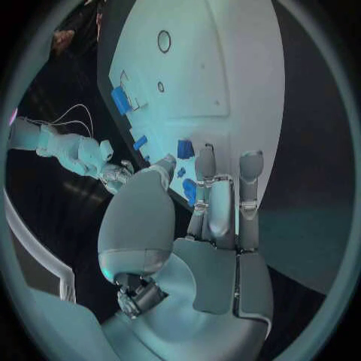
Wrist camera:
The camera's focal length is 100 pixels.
Prompt: camera to the small blue block at (186,149) distance pls
I need it in millimeters.
Response: 147mm

Prompt: The point at (169,130) — depth in millimeters?
Response: 178mm

Prompt: Looking at this photo, what's the depth of the point at (233,126) in millimeters?
Response: 94mm

Prompt: Of the point at (223,92) and the point at (144,146), which is a longer way from the camera?
Response: The point at (144,146)

Prompt: Measure the point at (198,84) to the point at (267,223), straight line. I need it in millimeters.
Response: 190mm

Prompt: depth from camera for the point at (192,86)
I need it in millimeters.
Response: 92mm

